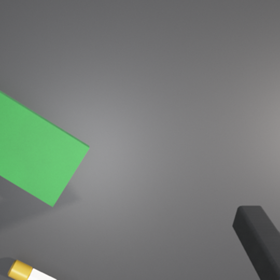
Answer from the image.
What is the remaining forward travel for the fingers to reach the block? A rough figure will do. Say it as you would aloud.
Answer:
Four centimetres
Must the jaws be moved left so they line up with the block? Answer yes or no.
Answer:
Yes
